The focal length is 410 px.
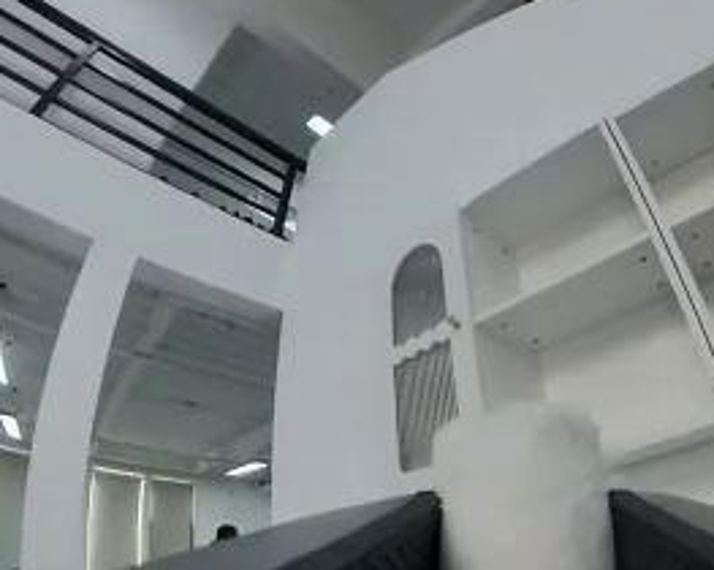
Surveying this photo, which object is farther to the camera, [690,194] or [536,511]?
[690,194]

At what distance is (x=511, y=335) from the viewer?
2.697 ft

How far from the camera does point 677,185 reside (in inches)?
28.27

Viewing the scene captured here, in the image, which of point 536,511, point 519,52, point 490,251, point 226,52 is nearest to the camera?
point 536,511

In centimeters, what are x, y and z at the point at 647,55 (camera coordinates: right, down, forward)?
(78.4, -71.2, 90.7)

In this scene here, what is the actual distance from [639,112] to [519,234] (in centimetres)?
43.2

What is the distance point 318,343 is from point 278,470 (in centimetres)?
56.6

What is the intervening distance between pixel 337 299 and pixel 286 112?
2898 mm

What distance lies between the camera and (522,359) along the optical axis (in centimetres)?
83.5

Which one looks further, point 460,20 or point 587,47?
point 460,20

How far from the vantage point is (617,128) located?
2.144 feet

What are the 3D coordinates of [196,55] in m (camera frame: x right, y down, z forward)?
(-1.283, -1.665, 3.026)

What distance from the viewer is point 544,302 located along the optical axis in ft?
2.326

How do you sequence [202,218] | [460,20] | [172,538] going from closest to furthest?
1. [202,218]
2. [460,20]
3. [172,538]

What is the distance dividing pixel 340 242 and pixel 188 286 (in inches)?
30.32

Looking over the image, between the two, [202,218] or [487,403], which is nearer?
[487,403]

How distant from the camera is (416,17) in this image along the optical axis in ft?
13.406

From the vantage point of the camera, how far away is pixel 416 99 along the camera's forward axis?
6.344 feet

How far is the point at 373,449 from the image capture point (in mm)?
1246

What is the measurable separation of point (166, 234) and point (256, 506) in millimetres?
4903

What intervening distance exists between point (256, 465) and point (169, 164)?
3.934 m

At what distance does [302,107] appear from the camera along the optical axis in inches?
155.41

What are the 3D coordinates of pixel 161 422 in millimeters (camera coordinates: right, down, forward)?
(-2038, 1325, 4227)
